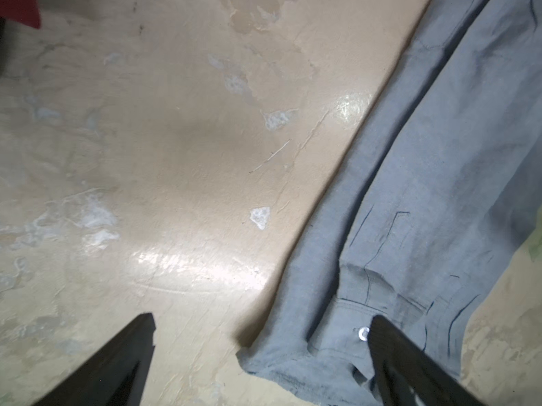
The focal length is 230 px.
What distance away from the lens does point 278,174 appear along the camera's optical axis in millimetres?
180

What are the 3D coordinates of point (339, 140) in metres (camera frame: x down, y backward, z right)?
(-0.049, -0.193, 0.056)

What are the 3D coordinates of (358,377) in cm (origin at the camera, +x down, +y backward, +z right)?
(16.5, -24.2, 8.8)

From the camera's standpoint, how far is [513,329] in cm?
36.8

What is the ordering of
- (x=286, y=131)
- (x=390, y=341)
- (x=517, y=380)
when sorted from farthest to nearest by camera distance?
1. (x=517, y=380)
2. (x=286, y=131)
3. (x=390, y=341)

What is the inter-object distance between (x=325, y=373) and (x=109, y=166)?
26.1 centimetres

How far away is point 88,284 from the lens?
14.8cm

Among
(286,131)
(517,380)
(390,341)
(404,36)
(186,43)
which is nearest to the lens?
(390,341)

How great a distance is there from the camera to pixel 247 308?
0.195 metres

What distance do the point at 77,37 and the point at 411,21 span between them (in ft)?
0.805

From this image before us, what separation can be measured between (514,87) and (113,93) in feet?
1.143

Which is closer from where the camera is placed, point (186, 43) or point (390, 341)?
point (390, 341)

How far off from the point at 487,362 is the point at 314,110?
1.453 feet

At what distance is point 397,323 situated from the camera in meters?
0.237

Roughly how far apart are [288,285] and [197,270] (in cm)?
7.5

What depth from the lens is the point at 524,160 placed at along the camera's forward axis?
0.263 metres

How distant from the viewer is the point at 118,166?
14.0cm

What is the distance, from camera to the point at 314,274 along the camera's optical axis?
20.5 centimetres

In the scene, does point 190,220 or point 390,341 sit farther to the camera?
point 190,220

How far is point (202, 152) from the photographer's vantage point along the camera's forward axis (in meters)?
0.157

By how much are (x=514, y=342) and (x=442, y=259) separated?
0.885 feet

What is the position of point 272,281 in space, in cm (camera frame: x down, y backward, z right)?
(6.2, -19.8, 0.1)

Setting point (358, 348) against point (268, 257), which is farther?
point (358, 348)
